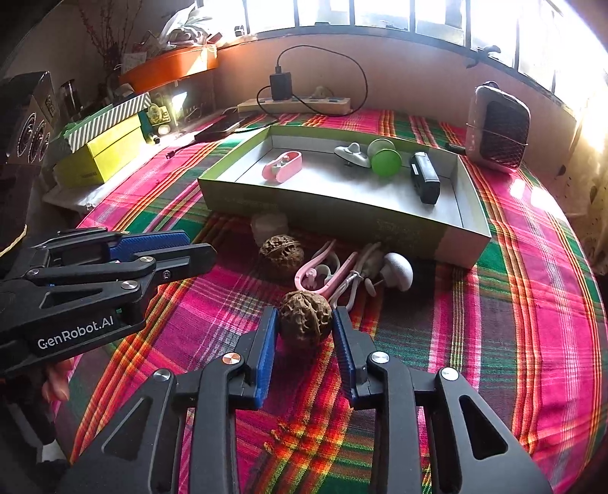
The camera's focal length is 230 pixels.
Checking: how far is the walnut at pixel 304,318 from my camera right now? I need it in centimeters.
10.7 centimetres.

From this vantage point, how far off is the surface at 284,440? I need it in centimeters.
9.0 centimetres.

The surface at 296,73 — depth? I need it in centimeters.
46.2 centimetres.

